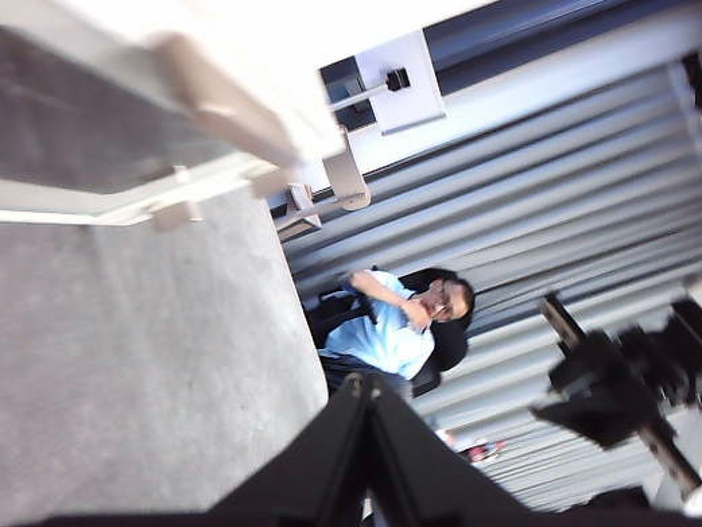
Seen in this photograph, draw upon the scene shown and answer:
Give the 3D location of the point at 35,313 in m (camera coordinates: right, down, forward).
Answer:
(-0.186, 0.030, 0.367)

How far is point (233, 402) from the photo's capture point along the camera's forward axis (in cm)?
59.7

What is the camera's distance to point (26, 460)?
32.4 cm

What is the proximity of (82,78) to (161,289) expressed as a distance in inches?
13.39

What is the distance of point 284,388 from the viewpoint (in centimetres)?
76.3

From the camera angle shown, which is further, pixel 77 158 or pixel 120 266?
pixel 120 266

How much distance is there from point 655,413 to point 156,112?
1.193 feet

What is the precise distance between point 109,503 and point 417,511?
35.4cm

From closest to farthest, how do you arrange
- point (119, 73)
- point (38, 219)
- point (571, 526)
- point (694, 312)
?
1. point (571, 526)
2. point (119, 73)
3. point (38, 219)
4. point (694, 312)

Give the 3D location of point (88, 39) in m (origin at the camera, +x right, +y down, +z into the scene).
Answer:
(-0.078, -0.066, 0.185)

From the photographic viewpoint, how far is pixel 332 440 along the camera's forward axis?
98 mm

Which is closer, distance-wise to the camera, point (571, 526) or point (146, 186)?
point (571, 526)

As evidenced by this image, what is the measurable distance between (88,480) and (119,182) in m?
0.18

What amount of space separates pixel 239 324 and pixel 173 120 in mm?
448

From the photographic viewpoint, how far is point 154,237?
552mm

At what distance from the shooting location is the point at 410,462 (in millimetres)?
90

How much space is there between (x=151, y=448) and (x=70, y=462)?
0.276 ft

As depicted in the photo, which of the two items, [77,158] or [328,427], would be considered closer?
[328,427]

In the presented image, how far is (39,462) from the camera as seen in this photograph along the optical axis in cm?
33.3

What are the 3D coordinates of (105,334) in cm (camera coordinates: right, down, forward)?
(-16.9, 4.9, 42.7)

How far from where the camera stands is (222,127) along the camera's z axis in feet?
0.73

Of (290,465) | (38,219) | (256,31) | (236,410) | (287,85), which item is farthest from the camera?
(236,410)

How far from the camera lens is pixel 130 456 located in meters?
0.41
